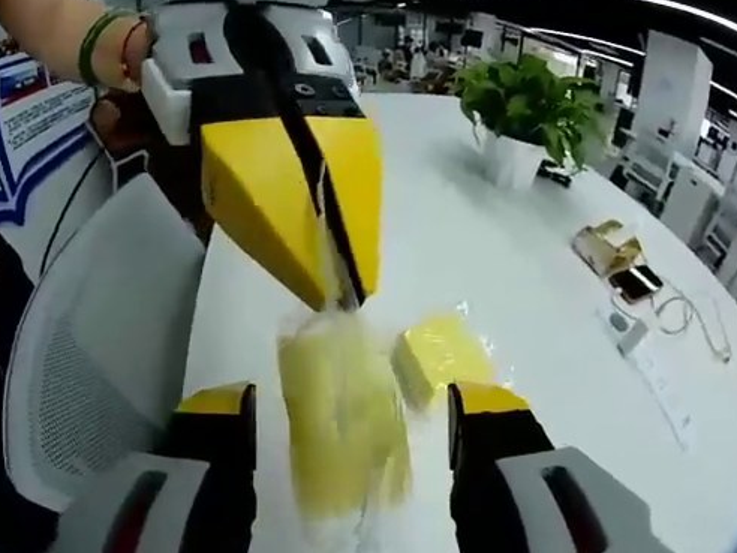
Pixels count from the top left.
Which is further off, the plant at pixel x=531, y=110 or the white bench at pixel x=574, y=343? Answer in a sentence.
Depth comparison of the plant at pixel x=531, y=110 and the white bench at pixel x=574, y=343: the farther is the plant.

Which one is closer to the lens, the surface at x=577, y=36 or the surface at x=387, y=137, in this image? Answer in a sentence.
Checking the surface at x=577, y=36 against the surface at x=387, y=137, the one with less depth is the surface at x=387, y=137.

Please verify whether the lens is less than 38 centimeters from the surface at x=560, y=186.
No

Compared with the surface at x=450, y=147, is the surface at x=504, y=267 farther from the camera?
No

